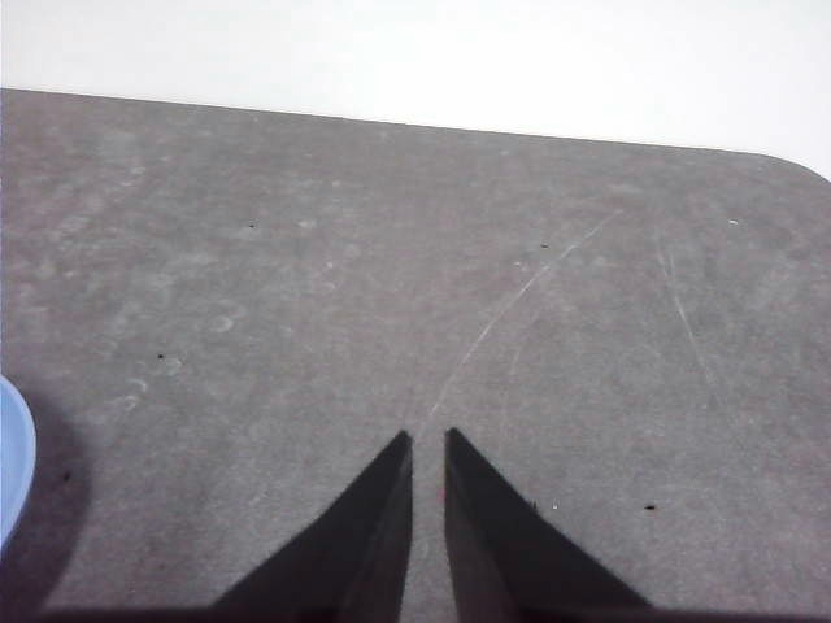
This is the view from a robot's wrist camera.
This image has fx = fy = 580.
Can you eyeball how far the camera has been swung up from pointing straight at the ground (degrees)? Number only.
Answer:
56
